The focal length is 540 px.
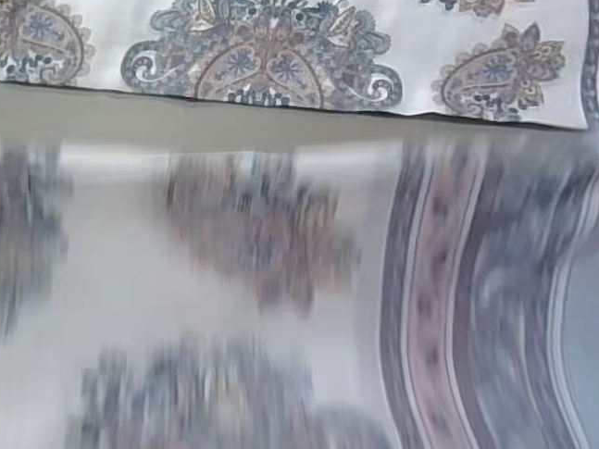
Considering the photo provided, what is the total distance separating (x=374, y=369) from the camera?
1.484 feet

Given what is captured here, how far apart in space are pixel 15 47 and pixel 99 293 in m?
0.362

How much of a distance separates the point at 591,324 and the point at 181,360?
1.006 ft

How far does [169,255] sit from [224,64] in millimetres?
298

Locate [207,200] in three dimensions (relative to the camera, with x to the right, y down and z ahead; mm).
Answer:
(-65, -18, 377)

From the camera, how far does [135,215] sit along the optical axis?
0.377 meters

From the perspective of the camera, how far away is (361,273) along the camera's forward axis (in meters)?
0.427

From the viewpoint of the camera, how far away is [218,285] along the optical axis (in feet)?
1.388

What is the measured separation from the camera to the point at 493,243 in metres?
0.419

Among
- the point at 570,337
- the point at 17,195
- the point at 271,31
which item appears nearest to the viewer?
the point at 17,195

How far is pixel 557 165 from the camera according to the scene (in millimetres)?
378

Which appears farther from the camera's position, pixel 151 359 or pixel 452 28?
pixel 452 28

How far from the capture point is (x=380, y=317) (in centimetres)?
44.2

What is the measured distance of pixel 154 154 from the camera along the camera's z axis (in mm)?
351

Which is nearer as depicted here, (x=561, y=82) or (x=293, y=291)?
(x=293, y=291)

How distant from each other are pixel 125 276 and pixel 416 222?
21.6 cm

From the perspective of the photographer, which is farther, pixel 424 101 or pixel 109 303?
pixel 424 101

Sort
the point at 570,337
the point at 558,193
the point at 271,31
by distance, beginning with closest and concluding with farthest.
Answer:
the point at 558,193, the point at 570,337, the point at 271,31

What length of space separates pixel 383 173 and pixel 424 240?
6.5 centimetres

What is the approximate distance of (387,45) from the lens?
645 millimetres

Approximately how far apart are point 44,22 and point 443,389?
0.558 m

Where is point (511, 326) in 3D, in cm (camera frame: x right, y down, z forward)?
(15.8, 7.3, 45.8)

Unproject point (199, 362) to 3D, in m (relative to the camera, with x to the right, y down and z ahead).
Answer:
(-0.079, 0.103, 0.436)
